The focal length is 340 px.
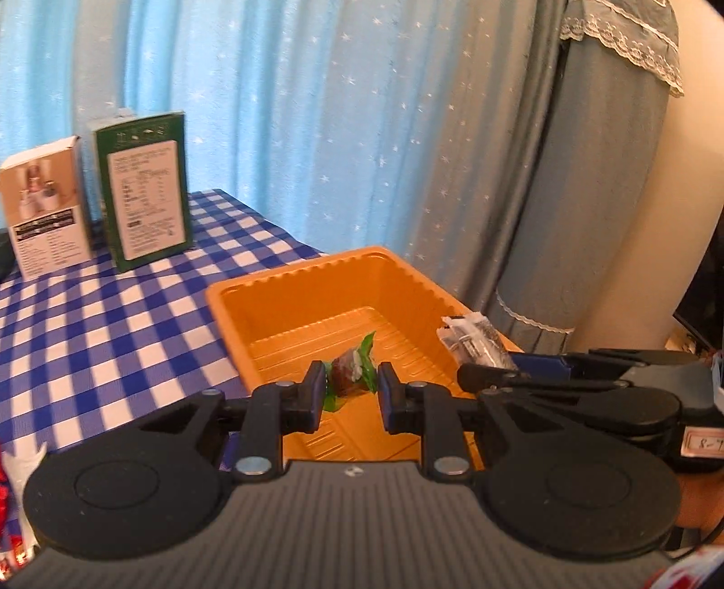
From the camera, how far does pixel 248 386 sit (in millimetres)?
219

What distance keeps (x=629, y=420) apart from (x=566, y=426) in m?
0.056

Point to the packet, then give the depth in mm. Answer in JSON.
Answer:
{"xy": [475, 344], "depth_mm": 216}

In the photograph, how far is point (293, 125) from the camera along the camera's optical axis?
0.747 m

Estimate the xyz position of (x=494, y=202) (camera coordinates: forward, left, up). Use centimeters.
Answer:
(110.4, -50.5, 30.0)

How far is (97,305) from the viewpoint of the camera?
1.103 ft

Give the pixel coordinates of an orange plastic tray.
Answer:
(235, 308)

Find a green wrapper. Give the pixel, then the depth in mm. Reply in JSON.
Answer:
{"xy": [353, 369], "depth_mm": 142}

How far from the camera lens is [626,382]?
0.120 metres

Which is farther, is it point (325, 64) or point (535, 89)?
point (535, 89)

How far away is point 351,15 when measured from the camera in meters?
0.614

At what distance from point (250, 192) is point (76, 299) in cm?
56.0

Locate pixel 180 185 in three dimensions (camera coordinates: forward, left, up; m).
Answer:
(0.412, 0.240, 0.140)

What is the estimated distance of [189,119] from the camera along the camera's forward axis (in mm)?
596

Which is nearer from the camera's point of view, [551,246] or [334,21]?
[334,21]

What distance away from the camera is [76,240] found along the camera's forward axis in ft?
1.271

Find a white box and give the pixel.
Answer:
[45,212]

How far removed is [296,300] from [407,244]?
0.914m

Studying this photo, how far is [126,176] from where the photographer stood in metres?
0.346

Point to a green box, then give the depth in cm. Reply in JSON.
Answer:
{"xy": [145, 190], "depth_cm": 37.6}

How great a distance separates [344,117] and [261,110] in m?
0.207

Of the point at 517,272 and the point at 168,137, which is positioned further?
the point at 517,272
